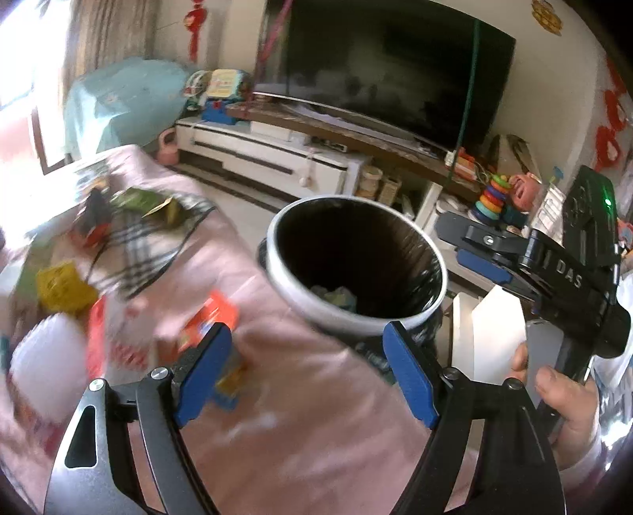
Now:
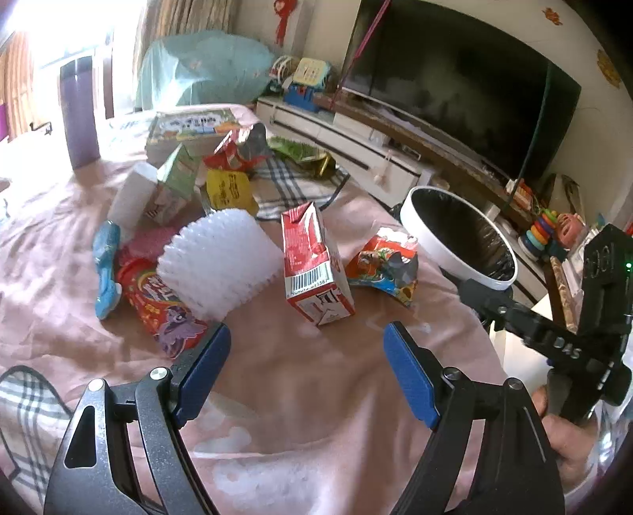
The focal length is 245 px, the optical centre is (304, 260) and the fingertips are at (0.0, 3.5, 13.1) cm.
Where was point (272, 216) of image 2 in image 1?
[111, 296]
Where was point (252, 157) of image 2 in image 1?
[96, 227]
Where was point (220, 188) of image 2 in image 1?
[49, 289]
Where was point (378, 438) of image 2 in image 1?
out of view
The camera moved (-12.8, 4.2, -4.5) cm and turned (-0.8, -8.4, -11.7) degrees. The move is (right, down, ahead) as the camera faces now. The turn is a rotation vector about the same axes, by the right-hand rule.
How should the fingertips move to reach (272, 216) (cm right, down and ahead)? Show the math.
In image 1: (111, 296)
Lens distortion: too large to triangulate
Estimated depth ≈ 25.3 cm
Right of the camera = (x - centre x) * depth / focal length = (272 - 304) * 25.3 / 245 = -3.3 cm
Down from the camera = (y - centre y) * depth / focal length = (216 - 260) * 25.3 / 245 = -4.5 cm
From the fingertips = (right, down, depth) - fingertips = (-3.3, -4.5, 25.3) - (0.0, 3.5, 13.1) = (-3.3, -8.0, 12.2) cm
If I closed now, would that point be between the fingertips? no
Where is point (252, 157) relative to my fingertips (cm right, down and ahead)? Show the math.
In image 1: (96, 227)
Lens distortion: too large to triangulate
Estimated depth ≈ 26.5 cm
Right of the camera ≈ -6.1 cm
Down from the camera ≈ -12.2 cm
From the fingertips = (right, down, depth) - fingertips = (-6.1, -12.2, 26.5) - (0.0, 3.5, 13.1) = (-6.1, -15.7, 13.4) cm
If I closed now, would that point be between the fingertips? no
